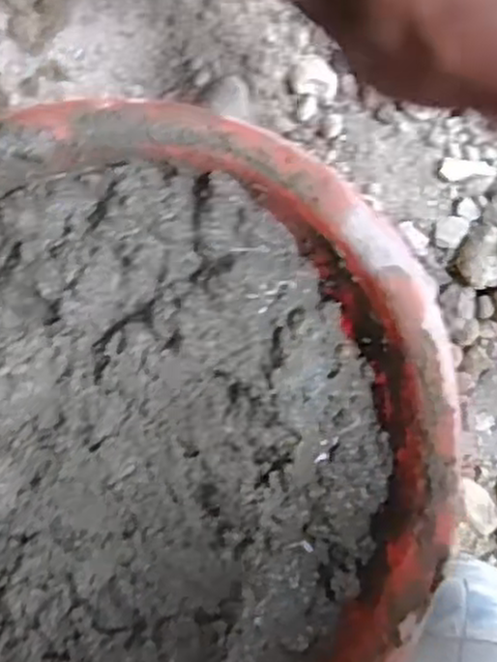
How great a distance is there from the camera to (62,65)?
1.455ft

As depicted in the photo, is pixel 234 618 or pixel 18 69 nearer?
pixel 234 618

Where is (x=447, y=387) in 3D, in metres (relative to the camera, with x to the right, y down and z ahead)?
(0.083, 0.021, 0.326)

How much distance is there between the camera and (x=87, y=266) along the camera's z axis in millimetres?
299

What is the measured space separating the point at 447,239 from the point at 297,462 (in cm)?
25.9

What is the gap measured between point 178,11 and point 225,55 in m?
0.04

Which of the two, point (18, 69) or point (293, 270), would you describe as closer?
point (293, 270)

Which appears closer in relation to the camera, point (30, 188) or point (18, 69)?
point (30, 188)

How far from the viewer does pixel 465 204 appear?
51.2cm

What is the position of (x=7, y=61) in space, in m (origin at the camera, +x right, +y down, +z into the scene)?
(-0.150, -0.169, 0.436)

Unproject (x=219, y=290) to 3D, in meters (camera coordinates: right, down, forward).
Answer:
(-0.013, -0.019, 0.315)

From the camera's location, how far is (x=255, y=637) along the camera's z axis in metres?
0.31

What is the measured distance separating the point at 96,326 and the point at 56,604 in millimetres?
110

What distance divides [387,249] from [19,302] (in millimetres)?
156

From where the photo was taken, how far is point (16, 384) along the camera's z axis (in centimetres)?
27.5

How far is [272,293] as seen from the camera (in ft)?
1.06

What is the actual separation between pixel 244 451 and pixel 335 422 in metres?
0.04

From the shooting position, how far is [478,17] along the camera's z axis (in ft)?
0.87

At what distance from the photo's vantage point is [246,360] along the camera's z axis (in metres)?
0.32

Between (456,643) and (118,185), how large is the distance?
342mm

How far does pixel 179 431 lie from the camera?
12.26 inches
